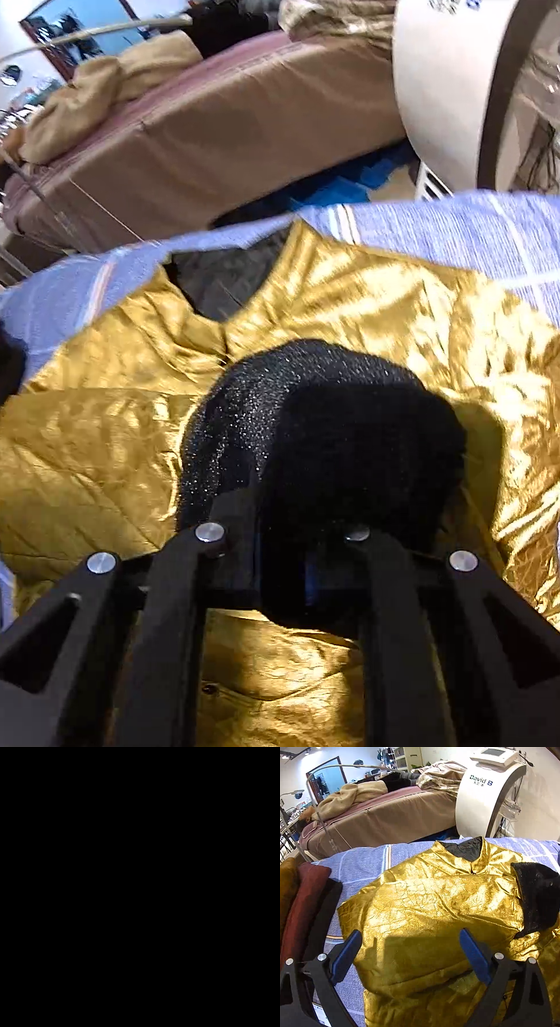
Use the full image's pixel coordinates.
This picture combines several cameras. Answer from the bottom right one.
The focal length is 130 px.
What's the length of the vector from the blue checked bed cover seen at (364, 863) to the spot at (300, 871)?
Roughly 7.1 inches.
Report the depth value at the brown treatment bed seen at (390, 818).
Roughly 34.9 inches.
What depth would a depth sensor at the camera report for the blue checked bed cover seen at (364, 863)?
Roughly 13.5 inches.
